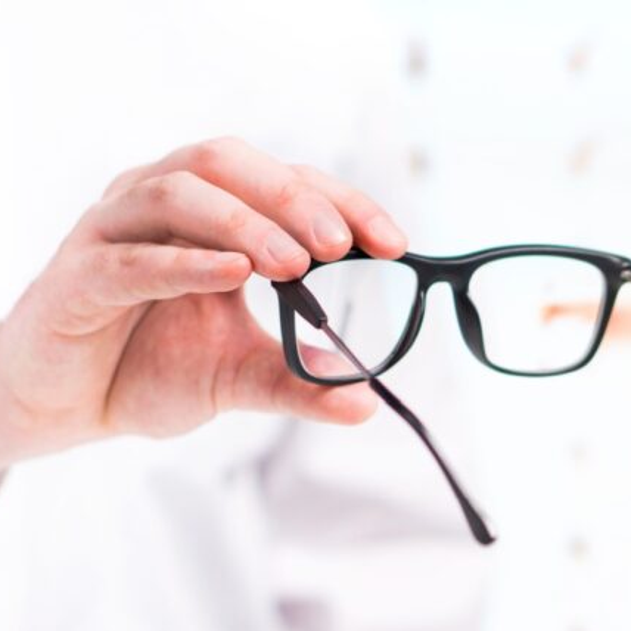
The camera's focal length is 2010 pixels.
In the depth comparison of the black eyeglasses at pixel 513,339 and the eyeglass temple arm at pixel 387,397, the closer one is the eyeglass temple arm.
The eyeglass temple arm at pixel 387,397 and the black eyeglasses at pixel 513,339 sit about 14 cm from each other.
